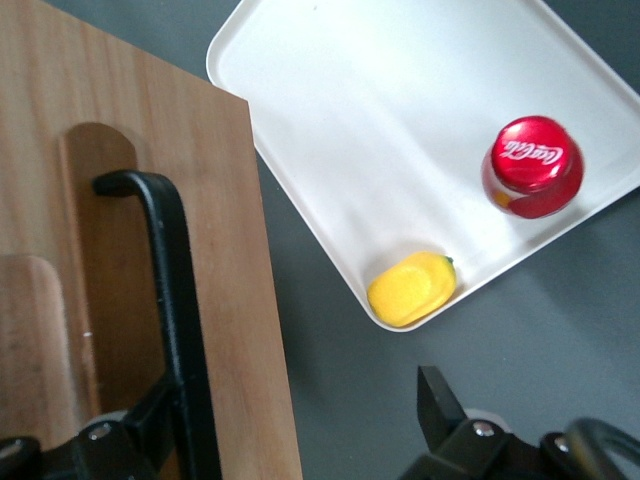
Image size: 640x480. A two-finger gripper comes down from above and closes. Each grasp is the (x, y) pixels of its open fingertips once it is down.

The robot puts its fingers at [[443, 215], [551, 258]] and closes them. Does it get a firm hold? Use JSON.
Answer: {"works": false, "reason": "misses"}

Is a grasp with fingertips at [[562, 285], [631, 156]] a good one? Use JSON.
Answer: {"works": false, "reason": "misses"}

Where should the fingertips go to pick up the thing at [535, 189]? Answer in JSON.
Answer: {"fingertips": [[472, 153], [586, 193]]}

